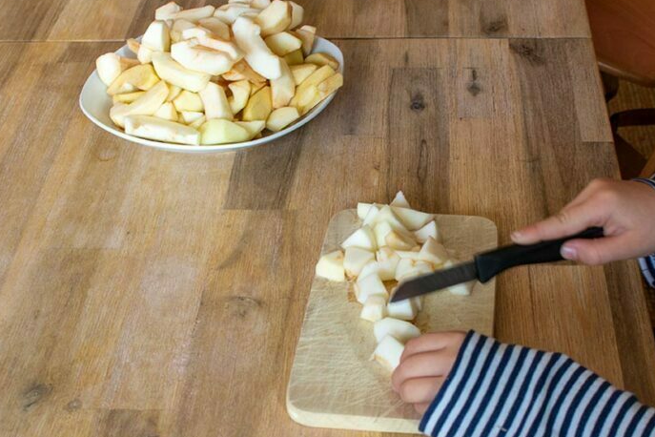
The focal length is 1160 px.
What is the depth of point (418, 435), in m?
0.896
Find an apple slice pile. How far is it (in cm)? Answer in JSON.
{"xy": [219, 73], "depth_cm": 105.5}
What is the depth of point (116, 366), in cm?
94.9
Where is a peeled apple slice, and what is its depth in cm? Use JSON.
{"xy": [160, 130], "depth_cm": 107.2}
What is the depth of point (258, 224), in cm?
105.3
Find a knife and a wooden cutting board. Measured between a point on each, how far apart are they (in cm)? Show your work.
Knife: at (491, 265), depth ~ 90.7 cm
Wooden cutting board: at (352, 343), depth ~ 94.3 cm
Difference in the image plane ~ 12.4 cm
Depth difference = 94.3 - 90.7 = 3.6 cm
Distance = sqrt(difference in the image plane**2 + depth difference**2) = sqrt(12.4**2 + 3.6**2) = 12.9 cm
